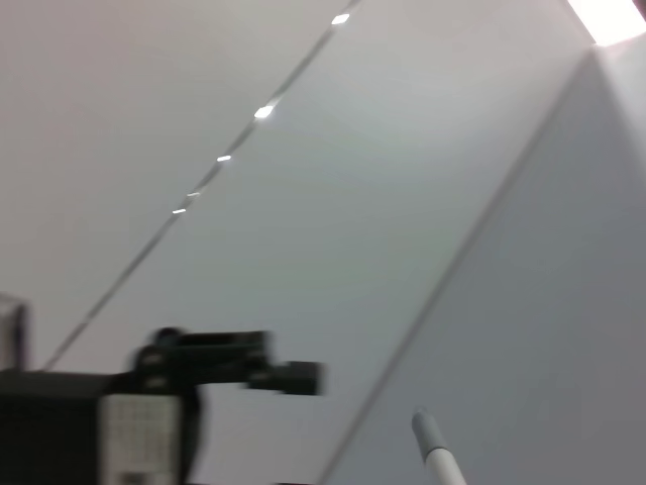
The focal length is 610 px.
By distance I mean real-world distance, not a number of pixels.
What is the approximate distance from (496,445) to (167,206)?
1.451 ft

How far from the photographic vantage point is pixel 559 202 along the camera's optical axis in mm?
824

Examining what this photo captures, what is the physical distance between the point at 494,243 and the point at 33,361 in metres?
0.596

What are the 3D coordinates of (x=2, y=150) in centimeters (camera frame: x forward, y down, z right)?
(63.1, -9.6, -33.4)

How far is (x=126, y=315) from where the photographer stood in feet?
2.243

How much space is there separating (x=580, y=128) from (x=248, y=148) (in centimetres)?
49.5

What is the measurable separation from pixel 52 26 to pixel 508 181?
0.636 meters

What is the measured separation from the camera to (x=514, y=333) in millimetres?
719

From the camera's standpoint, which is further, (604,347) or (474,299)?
(474,299)

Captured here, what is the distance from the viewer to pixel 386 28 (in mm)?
839

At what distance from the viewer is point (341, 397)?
0.798 metres

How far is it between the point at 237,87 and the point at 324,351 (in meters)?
0.348

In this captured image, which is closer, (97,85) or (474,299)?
(97,85)

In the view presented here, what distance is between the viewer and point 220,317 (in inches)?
28.77

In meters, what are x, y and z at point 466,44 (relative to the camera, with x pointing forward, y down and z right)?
(0.897, -0.290, 0.200)

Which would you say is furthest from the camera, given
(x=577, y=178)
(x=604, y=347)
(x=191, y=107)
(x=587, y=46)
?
(x=587, y=46)

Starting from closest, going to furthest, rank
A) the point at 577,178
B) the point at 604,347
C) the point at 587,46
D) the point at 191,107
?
1. the point at 604,347
2. the point at 191,107
3. the point at 577,178
4. the point at 587,46

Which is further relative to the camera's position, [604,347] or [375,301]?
[375,301]

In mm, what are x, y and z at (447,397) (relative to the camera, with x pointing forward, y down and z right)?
(725, 181, 139)

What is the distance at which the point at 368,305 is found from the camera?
0.817 metres

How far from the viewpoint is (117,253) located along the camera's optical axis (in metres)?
0.681

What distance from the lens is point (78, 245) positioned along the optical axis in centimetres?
66.3

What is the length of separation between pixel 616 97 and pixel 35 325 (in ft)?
2.690
